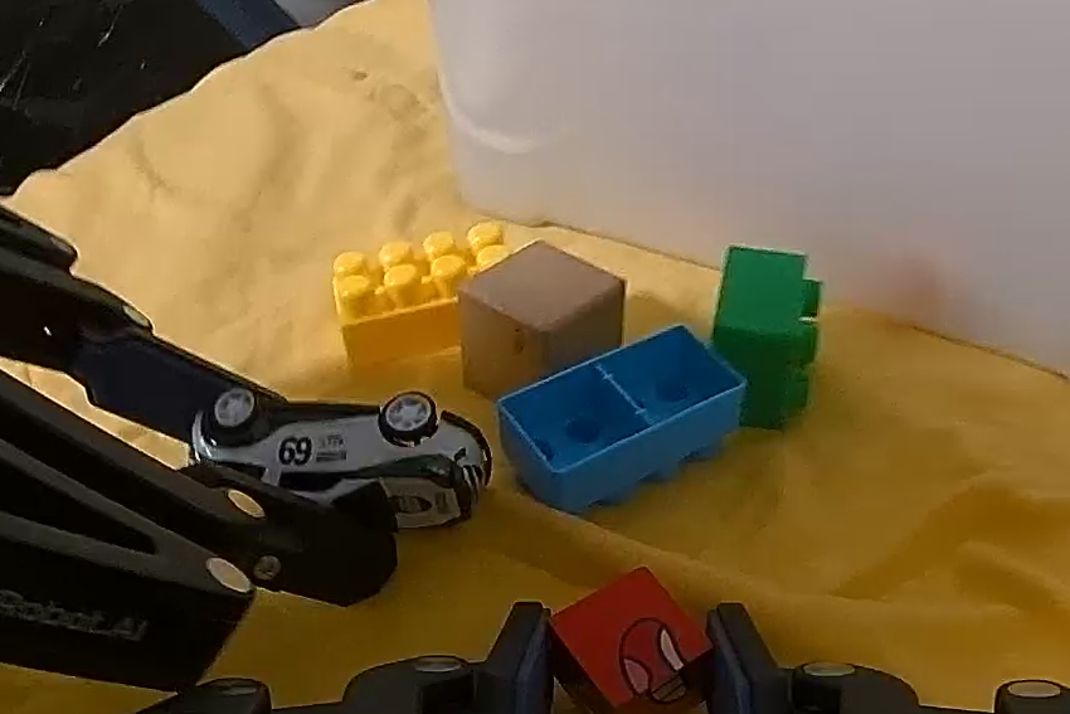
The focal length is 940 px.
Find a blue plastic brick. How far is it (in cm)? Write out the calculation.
Location: (587, 432)
Endpoints: (514, 467), (736, 373)
Apparent size = sqrt((736 - 514)**2 + (467 - 373)**2) = 241 px
True size ~ 5.3 cm
Depth = focal length * true size / apparent size = 940 * 5.3 / 241 = 20.7 cm
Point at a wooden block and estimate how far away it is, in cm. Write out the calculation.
Location: (628, 665)
Endpoints: (570, 694), (688, 617)
Apparent size = sqrt((688 - 570)**2 + (694 - 617)**2) = 141 px
True size ~ 2.1 cm
Depth = focal length * true size / apparent size = 940 * 2.1 / 141 = 14.0 cm
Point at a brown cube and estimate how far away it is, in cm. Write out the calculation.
Location: (545, 307)
Endpoints: (460, 342), (617, 277)
Apparent size = sqrt((617 - 460)**2 + (342 - 277)**2) = 170 px
True size ~ 4.1 cm
Depth = focal length * true size / apparent size = 940 * 4.1 / 170 = 22.7 cm
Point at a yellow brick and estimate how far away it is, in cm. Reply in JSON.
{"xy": [390, 296], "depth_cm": 23.4}
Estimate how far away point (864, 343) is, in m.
0.244
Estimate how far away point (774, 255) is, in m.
0.223
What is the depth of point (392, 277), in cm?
23.4
